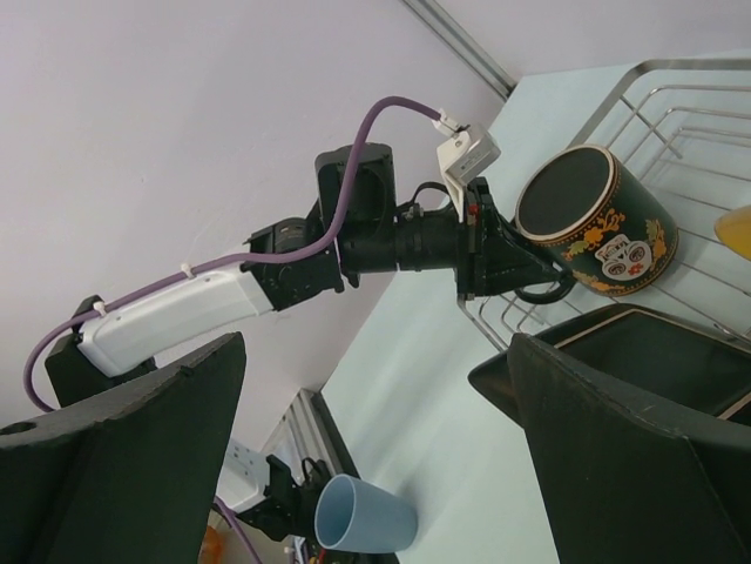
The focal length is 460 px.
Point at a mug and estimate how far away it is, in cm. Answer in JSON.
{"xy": [604, 229], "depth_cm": 38.4}
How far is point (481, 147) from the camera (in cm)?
36.5
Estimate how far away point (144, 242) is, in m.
0.763
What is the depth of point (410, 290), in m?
0.808
